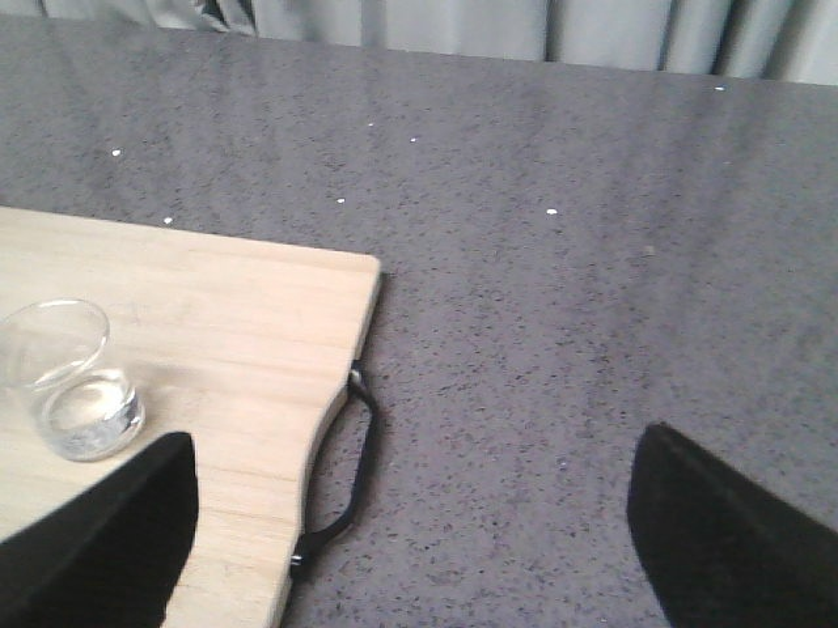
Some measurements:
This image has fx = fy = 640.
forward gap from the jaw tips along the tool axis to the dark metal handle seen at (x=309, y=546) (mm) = 122
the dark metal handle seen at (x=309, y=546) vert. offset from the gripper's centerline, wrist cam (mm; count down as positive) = 123
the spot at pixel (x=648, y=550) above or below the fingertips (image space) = below
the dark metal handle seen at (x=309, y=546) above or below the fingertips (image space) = below
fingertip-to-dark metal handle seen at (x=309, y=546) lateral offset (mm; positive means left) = 48
